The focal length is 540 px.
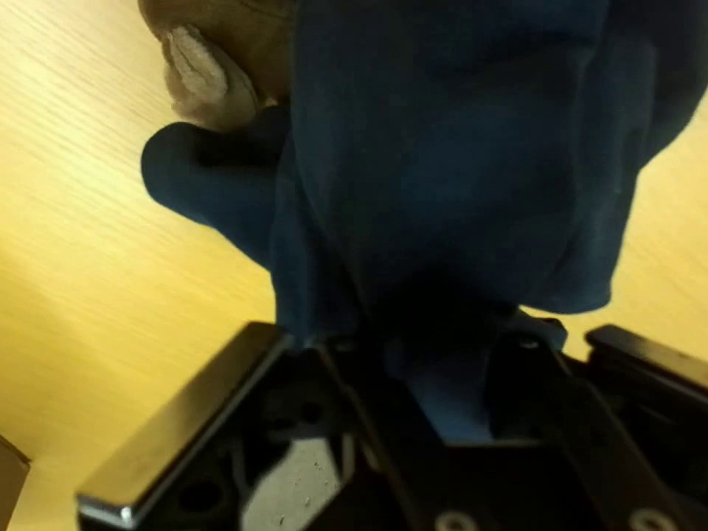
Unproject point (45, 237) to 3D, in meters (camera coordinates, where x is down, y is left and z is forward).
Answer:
(-0.019, 0.201, 0.344)

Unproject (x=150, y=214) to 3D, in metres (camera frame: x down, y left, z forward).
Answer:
(-0.032, 0.129, 0.336)

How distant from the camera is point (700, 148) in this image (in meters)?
0.322

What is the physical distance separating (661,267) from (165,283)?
13.49 inches

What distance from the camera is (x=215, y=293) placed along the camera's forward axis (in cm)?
38.1

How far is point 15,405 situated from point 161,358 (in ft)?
0.496

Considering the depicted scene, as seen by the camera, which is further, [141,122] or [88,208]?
[88,208]

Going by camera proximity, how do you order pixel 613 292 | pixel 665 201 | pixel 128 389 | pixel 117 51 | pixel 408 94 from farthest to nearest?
pixel 128 389, pixel 613 292, pixel 665 201, pixel 117 51, pixel 408 94

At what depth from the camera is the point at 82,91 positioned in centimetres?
28.4

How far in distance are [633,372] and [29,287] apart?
15.03 inches

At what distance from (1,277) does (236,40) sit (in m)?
0.259

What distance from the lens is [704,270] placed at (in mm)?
384

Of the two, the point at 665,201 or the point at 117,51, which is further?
the point at 665,201

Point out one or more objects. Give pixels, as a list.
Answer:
- cloth (441, 162)

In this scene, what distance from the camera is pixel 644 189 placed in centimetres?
33.8

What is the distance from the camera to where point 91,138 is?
0.301 metres

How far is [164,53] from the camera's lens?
224 mm

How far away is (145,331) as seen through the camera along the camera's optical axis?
1.321 ft
